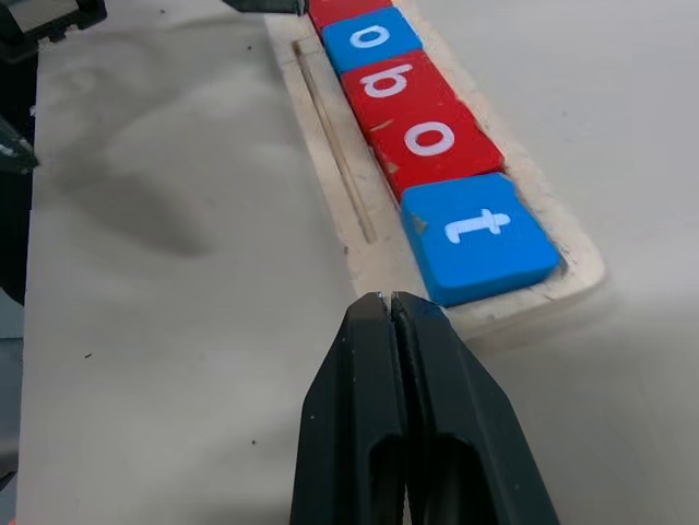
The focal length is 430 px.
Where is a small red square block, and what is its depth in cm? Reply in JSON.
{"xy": [382, 90], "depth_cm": 14.3}
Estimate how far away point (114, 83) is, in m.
0.187
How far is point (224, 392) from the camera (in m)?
0.105
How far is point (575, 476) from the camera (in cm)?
8.3
